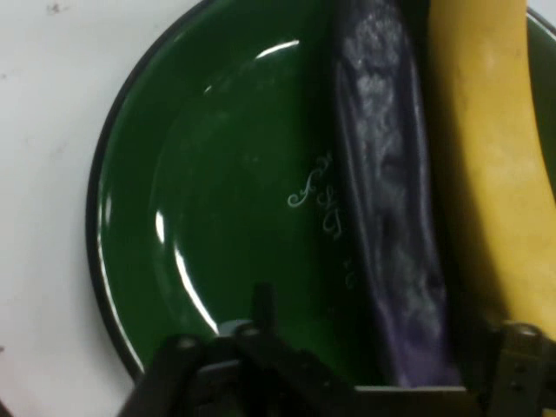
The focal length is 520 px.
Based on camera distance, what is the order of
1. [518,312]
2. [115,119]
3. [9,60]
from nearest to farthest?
[518,312] < [115,119] < [9,60]

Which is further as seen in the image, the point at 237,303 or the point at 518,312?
the point at 237,303

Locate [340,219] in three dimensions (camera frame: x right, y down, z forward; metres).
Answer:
(0.028, 0.005, 0.238)

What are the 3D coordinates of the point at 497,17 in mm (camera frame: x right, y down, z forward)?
(84, -73, 204)

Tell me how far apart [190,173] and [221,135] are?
0.023m

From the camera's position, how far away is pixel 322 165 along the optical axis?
0.798ft

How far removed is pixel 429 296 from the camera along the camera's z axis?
0.206 meters

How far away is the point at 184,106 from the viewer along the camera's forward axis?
0.792ft

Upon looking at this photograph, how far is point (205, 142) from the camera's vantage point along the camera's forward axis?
24.4cm

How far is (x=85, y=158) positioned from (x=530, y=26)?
0.206 metres

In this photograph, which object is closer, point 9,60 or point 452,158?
point 452,158

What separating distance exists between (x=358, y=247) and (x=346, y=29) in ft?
0.297

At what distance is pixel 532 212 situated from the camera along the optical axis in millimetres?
191

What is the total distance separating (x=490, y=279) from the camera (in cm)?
19.0

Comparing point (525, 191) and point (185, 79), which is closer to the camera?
point (525, 191)

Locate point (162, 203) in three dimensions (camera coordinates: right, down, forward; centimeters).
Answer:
(-5.2, -0.2, 23.5)

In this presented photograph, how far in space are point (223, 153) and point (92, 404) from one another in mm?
123

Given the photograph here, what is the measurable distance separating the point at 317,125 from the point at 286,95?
0.021 m

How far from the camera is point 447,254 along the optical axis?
215 millimetres

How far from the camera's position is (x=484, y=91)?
203 millimetres

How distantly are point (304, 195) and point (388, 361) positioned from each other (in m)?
0.081

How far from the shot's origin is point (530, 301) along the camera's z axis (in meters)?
0.182

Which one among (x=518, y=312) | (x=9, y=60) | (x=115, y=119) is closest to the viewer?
(x=518, y=312)
